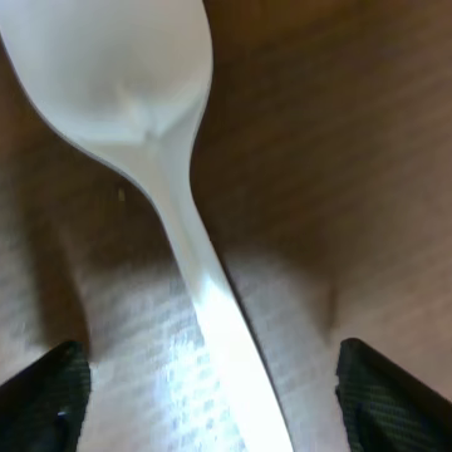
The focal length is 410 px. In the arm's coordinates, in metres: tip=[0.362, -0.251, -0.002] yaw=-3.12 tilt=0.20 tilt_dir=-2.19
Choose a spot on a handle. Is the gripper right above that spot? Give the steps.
Handle: at (222, 322)
Going straight down, the gripper lands at: (201, 354)
Gap right in the image ≈ 0.005 m
Gap up in the image ≈ 0.009 m
Image right, in the arm's axes = (cos(yaw), sin(yaw)) = (cos(-3.12), sin(-3.12)) = (-1.000, -0.022)
Image up, in the arm's axes = (-sin(yaw), cos(yaw)) = (0.022, -1.000)
Move = gap right × image right + gap up × image up = 0.005 × (-1.000, -0.022) + 0.009 × (0.022, -1.000) = (-0.005, -0.009) m
Goal = tip + move = (0.362, -0.251) + (-0.005, -0.009) = (0.357, -0.260) m
Length of the move = √((-0.005)² + (-0.009)²) = 0.010 m
Lined up (within 0.02 m)? 0.010 < 0.02, so yes
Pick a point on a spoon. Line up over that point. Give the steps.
Spoon: at (111, 57)
Going straight down, the gripper lands at: (201, 354)
Gap right in the image ≈ -0.018 m
Gap up in the image ≈ 0.068 m
Image right, in the arm's axes = (cos(yaw), sin(yaw)) = (cos(-3.12), sin(-3.12)) = (-1.000, -0.022)
Image up, in the arm's axes = (-sin(yaw), cos(yaw)) = (0.022, -1.000)
Move = gap right × image right + gap up × image up = -0.018 × (-1.000, -0.022) + 0.068 × (0.022, -1.000) = (0.019, -0.068) m
Goal = tip + move = (0.362, -0.251) + (0.019, -0.068) = (0.381, -0.319) m
Length of the move = √(0.019² + (-0.068)²) = 0.071 m
Lined up to begin with (within 0.02 m)? 0.071 ≥ 0.02, so no
